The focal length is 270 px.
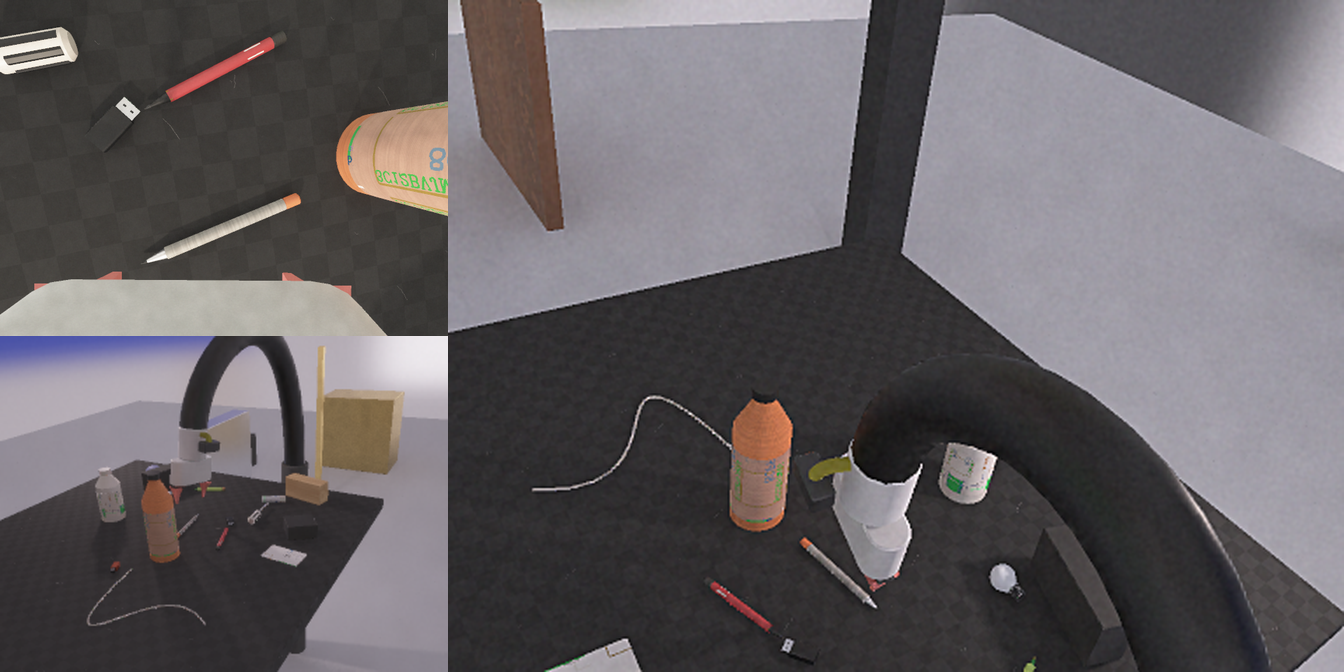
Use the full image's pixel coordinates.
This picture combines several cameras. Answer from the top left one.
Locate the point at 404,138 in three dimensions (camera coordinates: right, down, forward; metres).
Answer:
(0.104, -0.017, 0.154)

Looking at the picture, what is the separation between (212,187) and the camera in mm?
203

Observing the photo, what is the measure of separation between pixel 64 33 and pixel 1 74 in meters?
0.053

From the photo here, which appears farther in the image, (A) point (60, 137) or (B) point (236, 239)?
(B) point (236, 239)

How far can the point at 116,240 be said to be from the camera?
0.195m

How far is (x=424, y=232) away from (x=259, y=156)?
168mm

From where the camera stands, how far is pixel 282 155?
0.210m

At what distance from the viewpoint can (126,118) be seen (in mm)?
180

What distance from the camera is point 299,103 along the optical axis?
209 millimetres

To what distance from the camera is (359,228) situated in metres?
0.227

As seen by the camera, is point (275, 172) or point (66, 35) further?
point (275, 172)

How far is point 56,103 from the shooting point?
0.592 ft

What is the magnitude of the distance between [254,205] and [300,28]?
140 mm

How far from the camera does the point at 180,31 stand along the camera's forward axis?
19.0 cm

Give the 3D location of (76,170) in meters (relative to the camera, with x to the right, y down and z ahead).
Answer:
(-0.103, 0.002, 0.186)

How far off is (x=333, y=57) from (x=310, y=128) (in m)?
0.058

